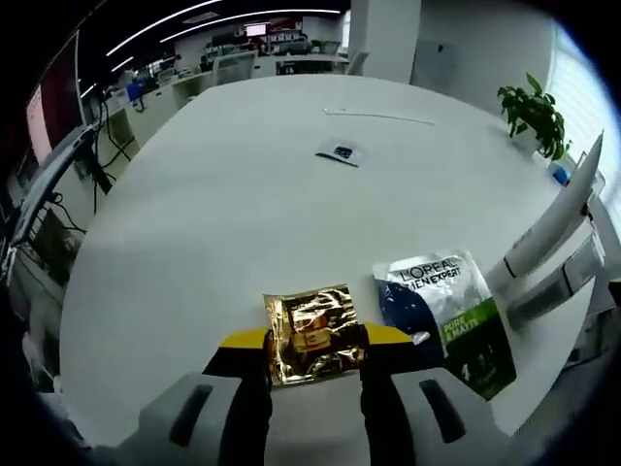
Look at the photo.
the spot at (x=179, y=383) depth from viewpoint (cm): 5
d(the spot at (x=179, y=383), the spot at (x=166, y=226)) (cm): 19
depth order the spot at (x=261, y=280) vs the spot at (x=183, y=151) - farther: spot at (x=183, y=151)
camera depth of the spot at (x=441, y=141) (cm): 33
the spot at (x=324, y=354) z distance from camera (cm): 11
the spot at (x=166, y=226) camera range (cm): 19
